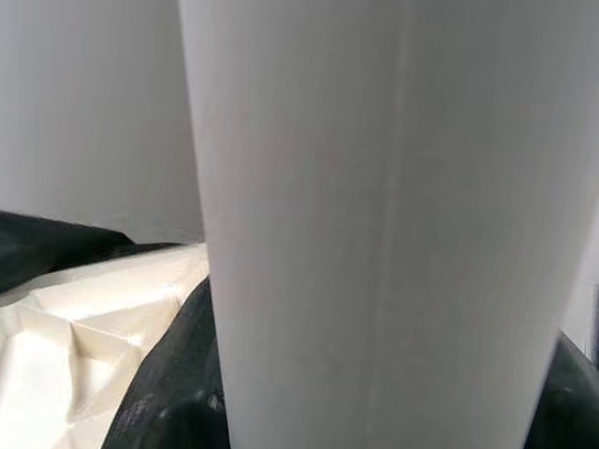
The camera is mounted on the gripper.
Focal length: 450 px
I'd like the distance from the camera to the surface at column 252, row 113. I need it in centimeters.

5.3 cm.

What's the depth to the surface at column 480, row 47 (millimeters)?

44 mm.

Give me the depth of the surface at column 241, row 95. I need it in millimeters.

53 mm.

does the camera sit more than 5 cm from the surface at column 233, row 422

Yes.

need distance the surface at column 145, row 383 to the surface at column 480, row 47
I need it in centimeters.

5.9 cm.

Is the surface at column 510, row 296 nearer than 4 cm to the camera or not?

No.

